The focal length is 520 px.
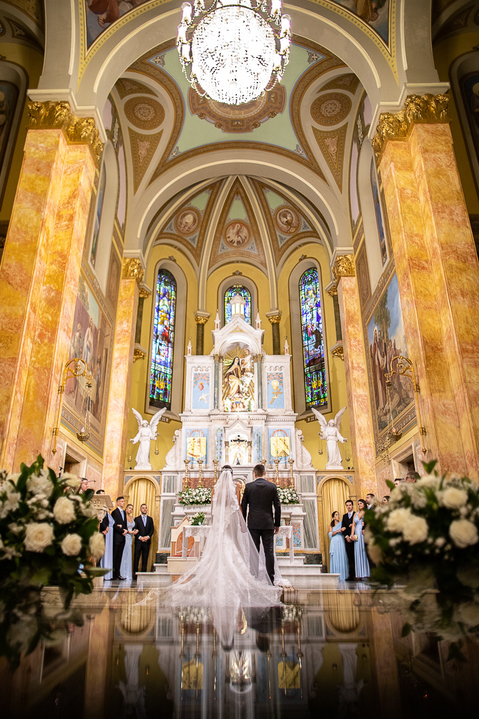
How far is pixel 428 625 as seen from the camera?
2.36m

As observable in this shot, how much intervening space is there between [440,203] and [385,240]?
342cm

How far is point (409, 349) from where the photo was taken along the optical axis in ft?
29.8

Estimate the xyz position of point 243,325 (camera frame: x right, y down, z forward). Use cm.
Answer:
(15, -121, 1848)

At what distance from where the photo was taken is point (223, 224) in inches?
840

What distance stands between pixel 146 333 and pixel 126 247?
3.86 m

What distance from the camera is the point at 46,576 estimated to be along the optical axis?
2.65 metres

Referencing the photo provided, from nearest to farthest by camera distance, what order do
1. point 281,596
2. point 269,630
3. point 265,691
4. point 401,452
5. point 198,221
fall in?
point 265,691
point 269,630
point 281,596
point 401,452
point 198,221

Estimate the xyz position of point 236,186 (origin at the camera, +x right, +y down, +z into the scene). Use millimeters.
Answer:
(-117, -6783, 20453)

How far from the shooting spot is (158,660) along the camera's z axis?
6.78 ft

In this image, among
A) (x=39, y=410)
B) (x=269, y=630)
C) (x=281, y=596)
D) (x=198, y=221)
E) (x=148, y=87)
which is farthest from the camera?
(x=198, y=221)

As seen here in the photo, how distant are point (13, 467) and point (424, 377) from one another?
636 cm

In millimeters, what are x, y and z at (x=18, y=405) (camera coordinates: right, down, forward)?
(-3356, 694, 7953)

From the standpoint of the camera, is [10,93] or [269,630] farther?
[10,93]

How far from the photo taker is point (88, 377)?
10914 mm

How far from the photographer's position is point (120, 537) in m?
9.67

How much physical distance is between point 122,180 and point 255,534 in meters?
12.3

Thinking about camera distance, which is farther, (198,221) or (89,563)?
(198,221)

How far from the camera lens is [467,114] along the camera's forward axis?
11.0 metres

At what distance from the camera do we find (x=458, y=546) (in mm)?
2467

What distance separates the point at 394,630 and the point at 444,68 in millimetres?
12313

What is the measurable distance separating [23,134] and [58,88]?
1.40 metres

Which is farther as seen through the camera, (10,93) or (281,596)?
(10,93)
